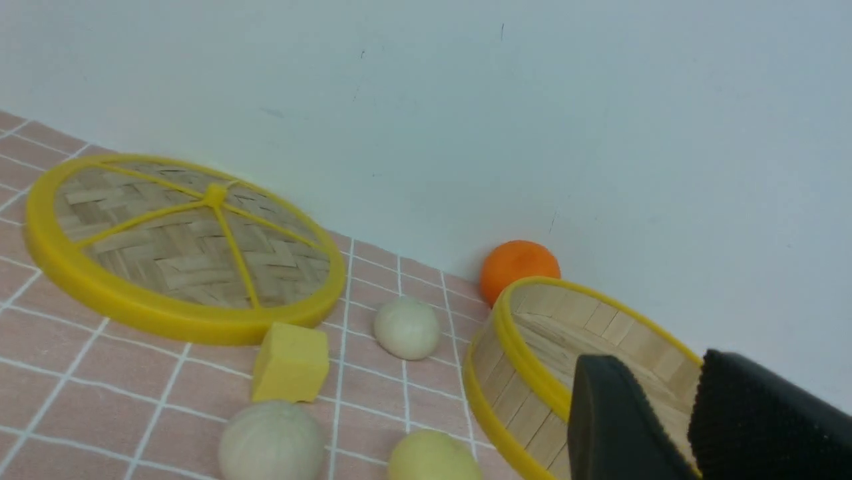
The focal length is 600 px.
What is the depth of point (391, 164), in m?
0.566
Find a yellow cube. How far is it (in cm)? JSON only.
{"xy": [291, 364], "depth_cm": 35.0}
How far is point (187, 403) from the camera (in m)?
0.335
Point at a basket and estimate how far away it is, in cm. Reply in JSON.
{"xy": [554, 322], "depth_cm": 55.4}
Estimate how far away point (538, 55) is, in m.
0.531
